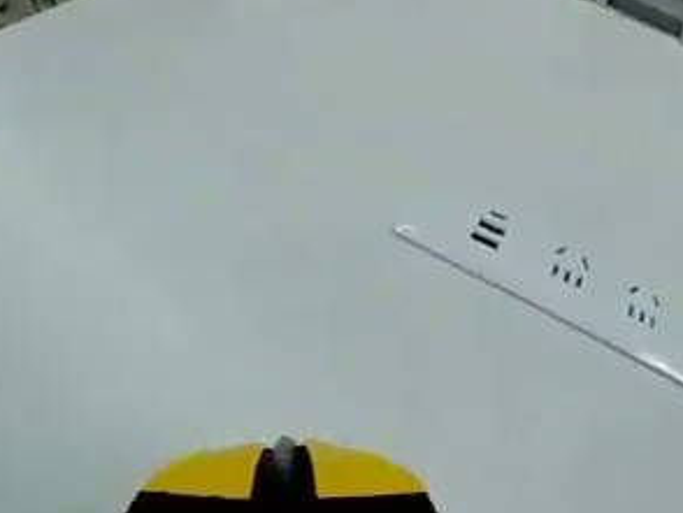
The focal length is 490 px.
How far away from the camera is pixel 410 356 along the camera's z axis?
0.18 metres

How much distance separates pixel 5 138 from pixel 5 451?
0.700 feet

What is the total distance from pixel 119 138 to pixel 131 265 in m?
0.10

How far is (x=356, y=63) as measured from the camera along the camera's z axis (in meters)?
0.35

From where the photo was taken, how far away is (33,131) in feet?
0.85

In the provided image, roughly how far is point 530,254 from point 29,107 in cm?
32.6

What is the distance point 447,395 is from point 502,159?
0.16 meters

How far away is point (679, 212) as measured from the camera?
0.27 m

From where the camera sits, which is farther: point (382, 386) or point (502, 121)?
point (502, 121)

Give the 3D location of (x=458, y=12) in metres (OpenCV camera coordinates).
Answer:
(0.133, -0.255, 0.469)

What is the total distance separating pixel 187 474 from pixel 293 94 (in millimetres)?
262

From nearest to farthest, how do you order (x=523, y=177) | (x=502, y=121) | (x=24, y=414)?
(x=24, y=414)
(x=523, y=177)
(x=502, y=121)

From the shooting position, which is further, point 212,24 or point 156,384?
point 212,24

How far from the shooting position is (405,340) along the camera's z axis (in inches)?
7.37

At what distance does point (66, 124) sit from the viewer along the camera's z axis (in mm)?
267

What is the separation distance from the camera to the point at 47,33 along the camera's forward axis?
0.38 metres

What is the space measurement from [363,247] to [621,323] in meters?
0.13

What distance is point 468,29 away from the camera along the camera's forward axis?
432 mm

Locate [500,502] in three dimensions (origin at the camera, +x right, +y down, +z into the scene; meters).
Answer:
(0.056, 0.082, 0.145)

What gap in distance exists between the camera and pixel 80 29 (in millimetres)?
380

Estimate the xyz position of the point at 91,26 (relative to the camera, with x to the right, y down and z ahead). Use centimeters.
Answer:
(-23.1, -21.9, 38.5)

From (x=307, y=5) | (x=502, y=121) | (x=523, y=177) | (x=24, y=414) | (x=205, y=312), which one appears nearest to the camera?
(x=24, y=414)

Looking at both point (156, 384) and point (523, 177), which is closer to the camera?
point (156, 384)
